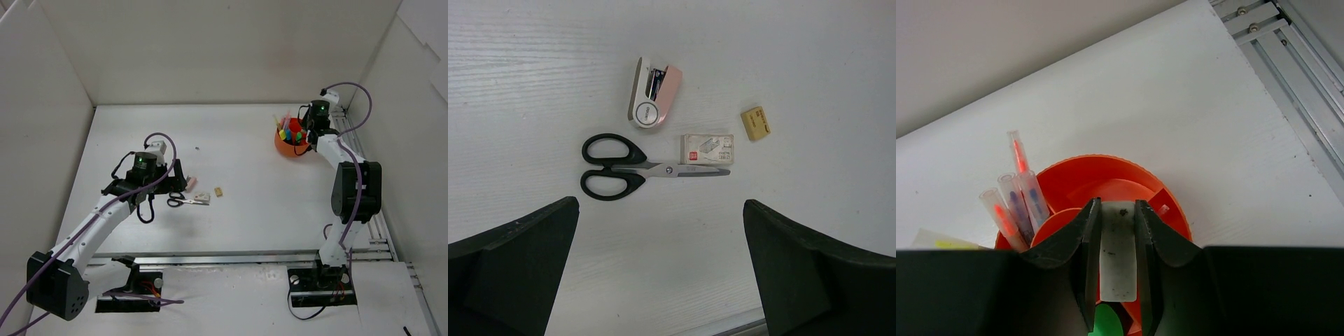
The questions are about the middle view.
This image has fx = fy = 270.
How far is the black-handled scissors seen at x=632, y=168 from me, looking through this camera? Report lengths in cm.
Around 27 centimetres.
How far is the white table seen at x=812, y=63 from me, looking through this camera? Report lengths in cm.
Around 32 centimetres.
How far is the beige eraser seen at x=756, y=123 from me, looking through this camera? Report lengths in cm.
Around 29 centimetres.
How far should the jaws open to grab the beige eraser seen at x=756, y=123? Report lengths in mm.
Roughly 25 millimetres.
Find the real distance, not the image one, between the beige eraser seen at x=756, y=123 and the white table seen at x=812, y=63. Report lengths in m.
approx 0.11 metres
